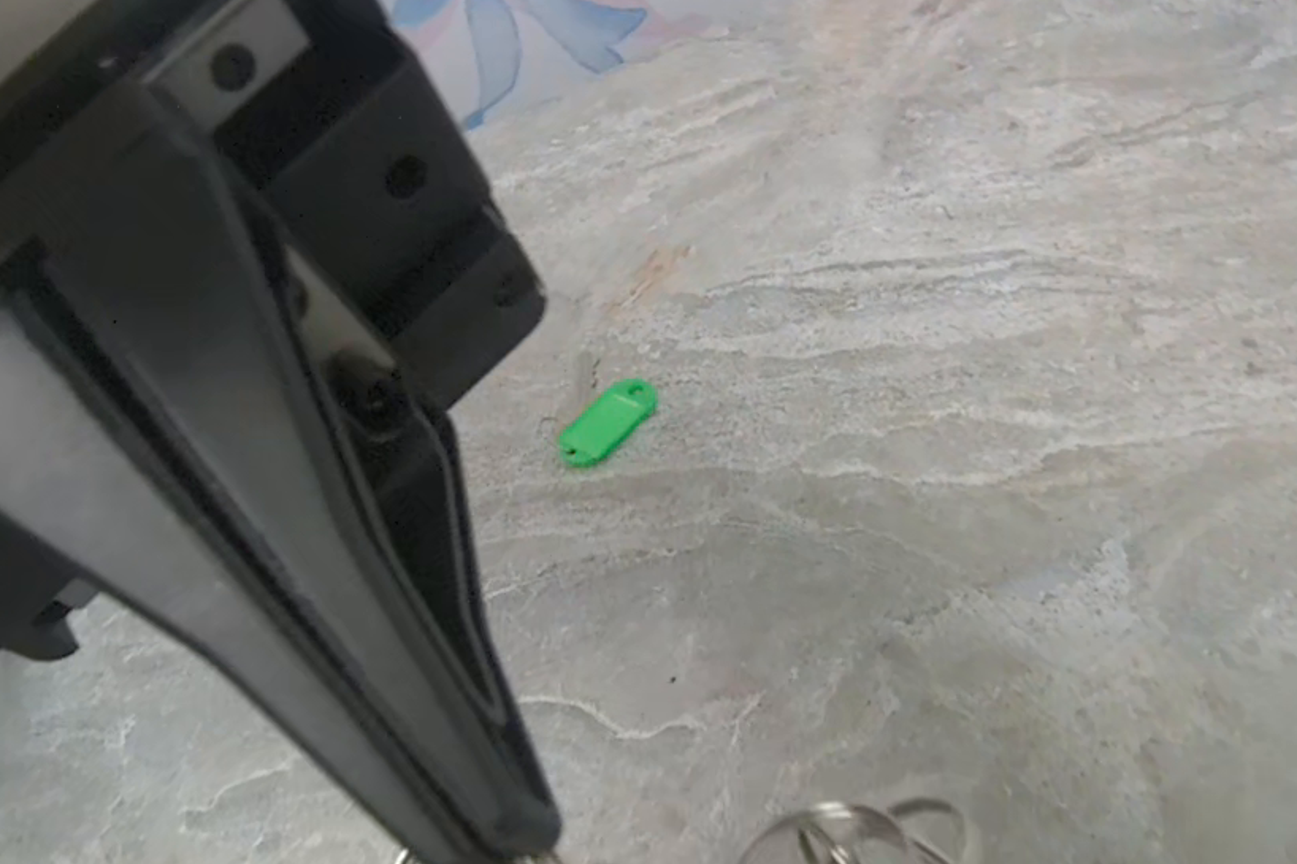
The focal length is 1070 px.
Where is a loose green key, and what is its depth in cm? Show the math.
Pixel: (608, 420)
Edges: (567, 464), (649, 382)
Size in the image = √((649 − 567)² + (464 − 382)²) = 116 px
Physical size ≈ 4.7 cm
Distance = focal length × physical size / size in the image = 1070 × 4.7 / 116 = 43.4 cm
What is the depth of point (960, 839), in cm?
28.3
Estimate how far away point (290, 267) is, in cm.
13.0
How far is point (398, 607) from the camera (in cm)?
11.2
